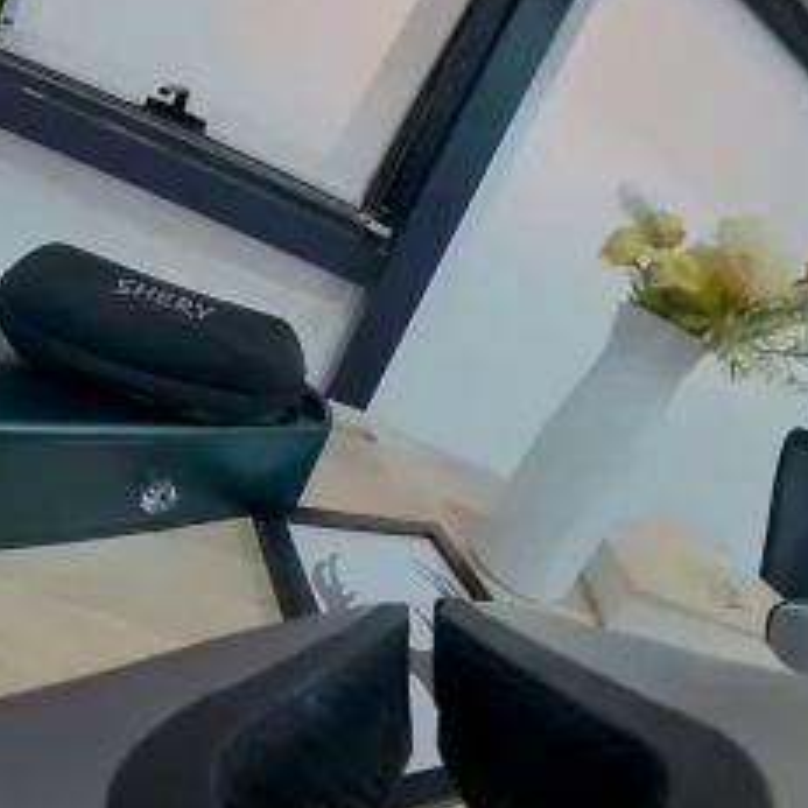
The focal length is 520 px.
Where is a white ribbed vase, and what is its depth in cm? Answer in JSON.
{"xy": [585, 459], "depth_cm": 36.6}
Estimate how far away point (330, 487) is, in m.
0.407
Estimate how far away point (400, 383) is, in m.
0.920
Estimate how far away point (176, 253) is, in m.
0.763
